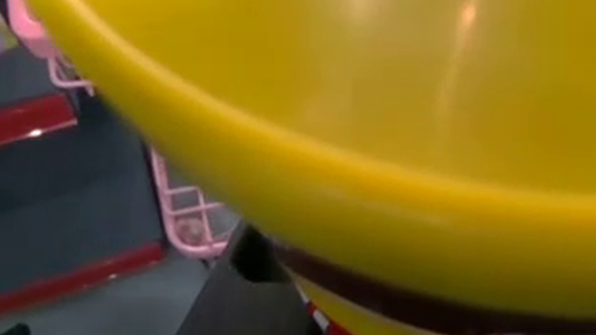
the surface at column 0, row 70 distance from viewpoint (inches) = 29
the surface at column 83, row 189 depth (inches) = 44
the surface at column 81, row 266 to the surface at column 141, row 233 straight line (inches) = 4
